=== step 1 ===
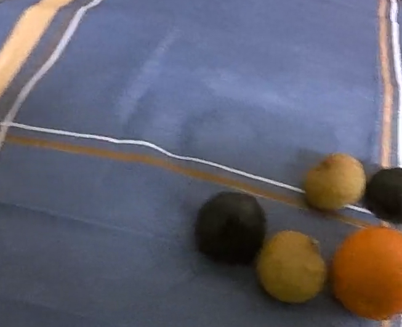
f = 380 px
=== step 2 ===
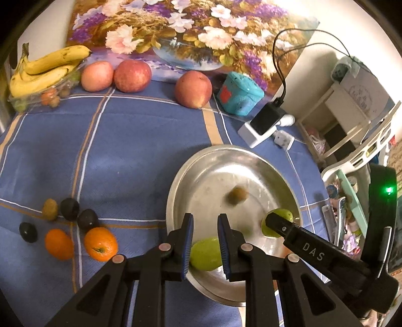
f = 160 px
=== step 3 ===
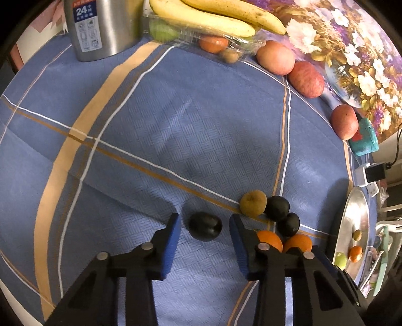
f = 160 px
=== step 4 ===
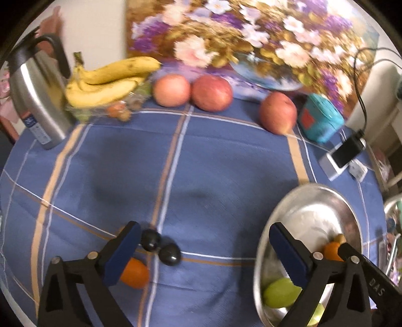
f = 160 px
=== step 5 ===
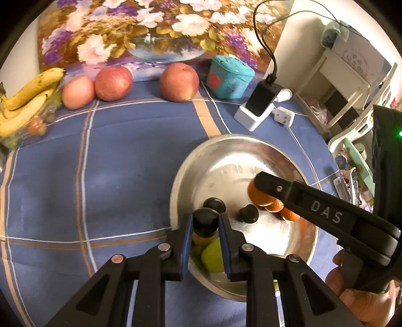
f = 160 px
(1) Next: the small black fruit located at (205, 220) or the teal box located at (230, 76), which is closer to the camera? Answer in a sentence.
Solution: Of the teal box located at (230, 76) and the small black fruit located at (205, 220), the one nearer the lens is the small black fruit.
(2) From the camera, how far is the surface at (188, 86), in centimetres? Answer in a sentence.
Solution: The camera is separated from the surface at (188, 86) by 23.4 cm.
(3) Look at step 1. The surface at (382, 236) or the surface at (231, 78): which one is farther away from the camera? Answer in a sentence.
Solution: Of the surface at (382, 236) and the surface at (231, 78), the more remote from the camera is the surface at (231, 78).
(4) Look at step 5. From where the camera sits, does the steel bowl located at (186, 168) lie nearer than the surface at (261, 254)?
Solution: No
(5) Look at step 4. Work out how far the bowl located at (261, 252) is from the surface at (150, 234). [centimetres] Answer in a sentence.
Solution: The distance separating the bowl located at (261, 252) and the surface at (150, 234) is roughly 12.0 cm.
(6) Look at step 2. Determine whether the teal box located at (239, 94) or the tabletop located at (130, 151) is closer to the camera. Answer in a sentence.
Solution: From the camera's viewpoint, the closer of the teal box located at (239, 94) and the tabletop located at (130, 151) is the tabletop.
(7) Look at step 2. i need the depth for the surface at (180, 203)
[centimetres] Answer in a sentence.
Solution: Along the camera's viewing axis, the surface at (180, 203) is 17.6 cm out.
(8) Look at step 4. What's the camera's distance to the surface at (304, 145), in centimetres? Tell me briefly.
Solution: The surface at (304, 145) sits 25.7 cm from the camera.
